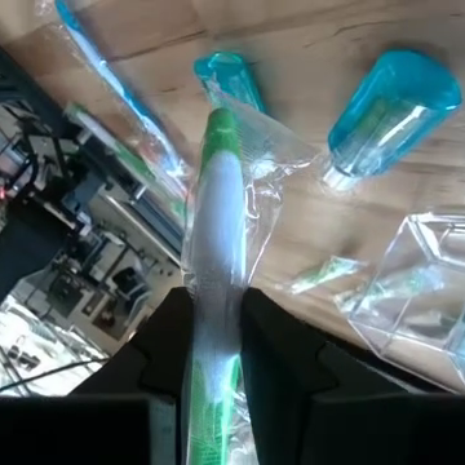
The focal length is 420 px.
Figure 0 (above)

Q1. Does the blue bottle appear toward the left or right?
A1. right

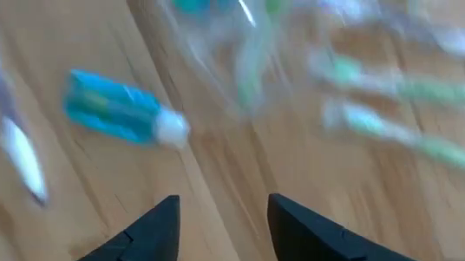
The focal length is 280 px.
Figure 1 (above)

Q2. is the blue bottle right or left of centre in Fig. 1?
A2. left

